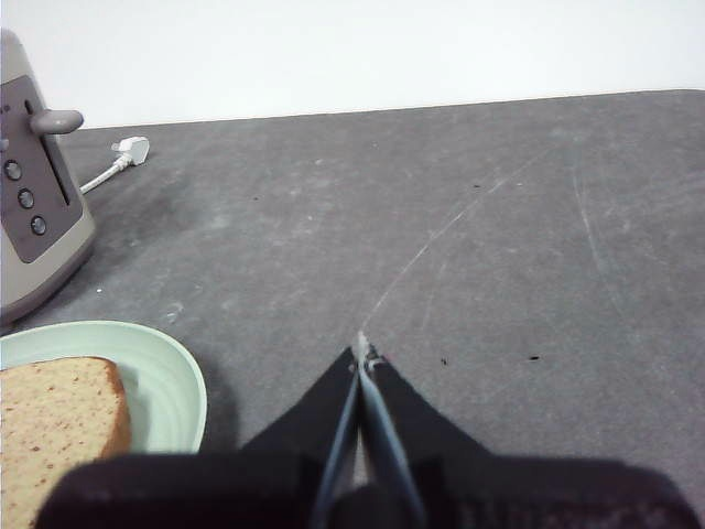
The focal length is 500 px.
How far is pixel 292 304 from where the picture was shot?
0.36 m

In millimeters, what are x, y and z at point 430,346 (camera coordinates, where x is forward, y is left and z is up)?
(312, -43, -53)

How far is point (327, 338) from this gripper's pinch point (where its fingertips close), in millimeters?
194

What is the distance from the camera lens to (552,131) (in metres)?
0.62

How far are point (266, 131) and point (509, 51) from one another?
0.36 meters

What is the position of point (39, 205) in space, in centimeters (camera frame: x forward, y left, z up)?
(35.9, 23.2, 4.1)

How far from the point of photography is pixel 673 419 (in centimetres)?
25.3

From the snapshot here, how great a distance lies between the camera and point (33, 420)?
254mm

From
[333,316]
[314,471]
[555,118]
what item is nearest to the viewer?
[314,471]

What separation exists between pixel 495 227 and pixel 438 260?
0.07 meters

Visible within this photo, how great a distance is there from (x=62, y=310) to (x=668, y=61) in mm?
809

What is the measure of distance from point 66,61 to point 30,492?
73.0 cm

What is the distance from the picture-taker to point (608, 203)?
0.45m

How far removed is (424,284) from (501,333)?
7.2cm

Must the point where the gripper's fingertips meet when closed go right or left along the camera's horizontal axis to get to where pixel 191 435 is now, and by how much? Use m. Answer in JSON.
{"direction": "left", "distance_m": 0.084}

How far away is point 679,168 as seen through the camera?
1.641 ft

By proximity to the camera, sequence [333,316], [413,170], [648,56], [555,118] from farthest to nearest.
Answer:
[648,56] > [555,118] > [413,170] > [333,316]

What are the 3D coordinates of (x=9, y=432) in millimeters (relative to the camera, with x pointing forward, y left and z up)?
(248, 176, -85)

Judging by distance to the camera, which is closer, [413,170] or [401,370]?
[401,370]

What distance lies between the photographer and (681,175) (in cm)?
48.5

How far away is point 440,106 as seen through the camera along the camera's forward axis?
2.458 ft

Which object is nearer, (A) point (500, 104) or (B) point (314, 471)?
(B) point (314, 471)

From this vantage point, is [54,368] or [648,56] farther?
[648,56]

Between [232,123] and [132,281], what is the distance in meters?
0.42

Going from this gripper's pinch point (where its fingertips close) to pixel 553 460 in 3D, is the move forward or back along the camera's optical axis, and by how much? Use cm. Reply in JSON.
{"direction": "back", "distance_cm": 7.5}

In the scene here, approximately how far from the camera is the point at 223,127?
0.74 m

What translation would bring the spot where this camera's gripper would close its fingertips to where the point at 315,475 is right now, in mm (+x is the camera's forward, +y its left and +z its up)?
(-65, 6, -3)
